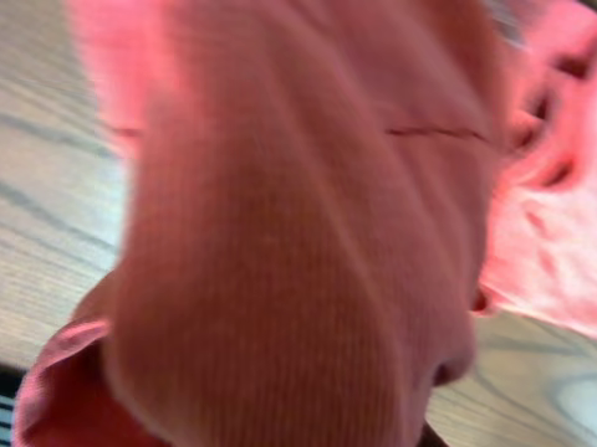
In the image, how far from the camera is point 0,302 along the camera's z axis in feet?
0.988

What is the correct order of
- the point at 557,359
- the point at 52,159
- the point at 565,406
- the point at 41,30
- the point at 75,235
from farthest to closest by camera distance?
the point at 565,406 > the point at 557,359 > the point at 75,235 > the point at 52,159 > the point at 41,30

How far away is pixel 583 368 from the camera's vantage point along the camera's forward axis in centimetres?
32.1

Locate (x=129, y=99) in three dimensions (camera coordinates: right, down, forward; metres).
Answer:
(-0.094, -0.070, 0.236)

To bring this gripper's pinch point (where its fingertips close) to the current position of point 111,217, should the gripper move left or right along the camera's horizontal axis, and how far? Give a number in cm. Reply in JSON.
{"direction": "left", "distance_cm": 12.8}

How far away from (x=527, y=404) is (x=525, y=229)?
0.179 metres

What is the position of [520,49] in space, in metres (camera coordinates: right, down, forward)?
(0.125, -0.099, 0.216)

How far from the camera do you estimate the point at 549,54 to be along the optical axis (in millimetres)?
218

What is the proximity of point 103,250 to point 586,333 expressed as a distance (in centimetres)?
36.6

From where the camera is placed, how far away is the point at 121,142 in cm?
25.0

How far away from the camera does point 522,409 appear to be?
1.122ft

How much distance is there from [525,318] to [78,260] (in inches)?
12.95

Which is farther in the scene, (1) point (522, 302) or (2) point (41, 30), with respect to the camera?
(1) point (522, 302)

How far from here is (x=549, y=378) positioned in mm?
326

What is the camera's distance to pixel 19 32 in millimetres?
227

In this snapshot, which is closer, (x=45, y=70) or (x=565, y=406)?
(x=45, y=70)

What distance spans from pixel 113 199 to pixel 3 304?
0.122 metres

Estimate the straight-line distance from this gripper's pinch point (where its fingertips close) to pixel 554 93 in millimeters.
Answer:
225

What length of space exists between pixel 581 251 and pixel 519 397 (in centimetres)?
15.0

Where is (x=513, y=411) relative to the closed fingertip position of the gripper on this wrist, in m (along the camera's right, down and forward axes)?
(0.184, 0.135, 0.248)

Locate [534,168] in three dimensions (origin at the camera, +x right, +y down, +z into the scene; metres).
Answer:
(0.151, -0.036, 0.246)

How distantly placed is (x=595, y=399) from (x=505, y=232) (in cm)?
20.7

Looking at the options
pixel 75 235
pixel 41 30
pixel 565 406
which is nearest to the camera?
pixel 41 30

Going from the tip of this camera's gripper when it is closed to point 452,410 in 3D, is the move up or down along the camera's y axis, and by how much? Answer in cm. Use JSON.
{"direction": "down", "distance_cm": 13.1}

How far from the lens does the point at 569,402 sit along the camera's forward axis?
1.111 feet

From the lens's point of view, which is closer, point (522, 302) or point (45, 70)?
point (45, 70)

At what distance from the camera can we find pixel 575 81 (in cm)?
22.3
